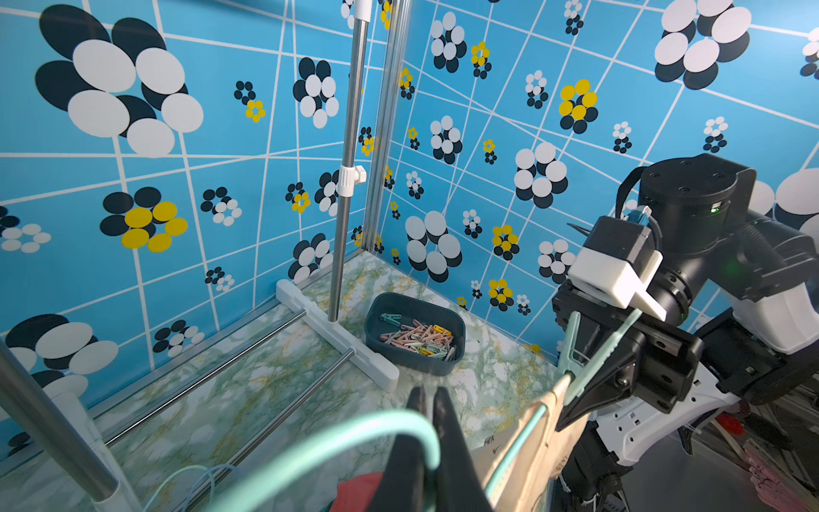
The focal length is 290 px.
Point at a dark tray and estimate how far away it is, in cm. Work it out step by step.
Position in the image: (390, 303)
Endpoints: (406, 366), (425, 302)
Apparent size = √((425 − 406)² + (366 − 302)²) = 67 px
Real size ≈ 17.6 cm
Depth = focal length × real size ÷ apparent size = 290 × 17.6 ÷ 67 = 76.2 cm
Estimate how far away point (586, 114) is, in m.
0.614
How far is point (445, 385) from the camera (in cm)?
67.4
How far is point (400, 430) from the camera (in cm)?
7.0
